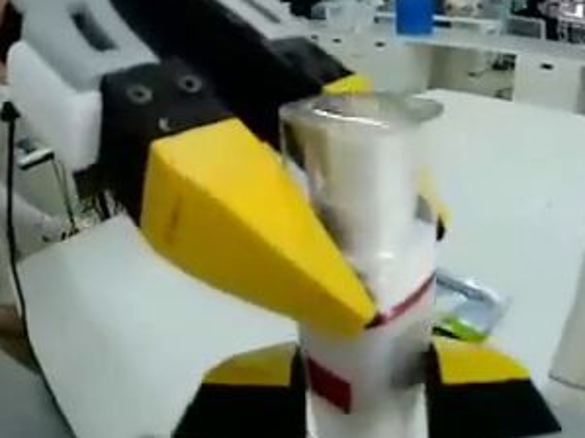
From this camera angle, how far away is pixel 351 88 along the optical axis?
10.4 cm

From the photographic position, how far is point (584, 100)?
1970 mm

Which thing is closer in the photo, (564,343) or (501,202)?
(564,343)

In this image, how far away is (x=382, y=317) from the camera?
0.269ft

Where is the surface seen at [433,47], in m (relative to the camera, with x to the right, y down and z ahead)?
(1.021, -1.265, 2.717)

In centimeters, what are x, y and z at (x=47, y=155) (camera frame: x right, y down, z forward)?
(-34.8, -7.4, 49.9)

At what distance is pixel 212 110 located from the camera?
0.254 feet

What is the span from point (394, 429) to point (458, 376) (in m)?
0.031

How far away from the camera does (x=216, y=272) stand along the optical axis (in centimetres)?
7.9

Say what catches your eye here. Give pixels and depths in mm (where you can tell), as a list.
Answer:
- white bottle (370,409): 99 mm
- clear cap (359,141)
- green packet (464,315): 347 mm

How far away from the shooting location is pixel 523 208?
50.1 centimetres

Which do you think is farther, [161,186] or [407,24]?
[407,24]

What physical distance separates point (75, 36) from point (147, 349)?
1.082ft

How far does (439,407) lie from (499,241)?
421 millimetres

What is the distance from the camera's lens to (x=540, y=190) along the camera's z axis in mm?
535

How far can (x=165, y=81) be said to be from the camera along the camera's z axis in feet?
0.257

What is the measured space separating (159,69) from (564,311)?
0.395 m
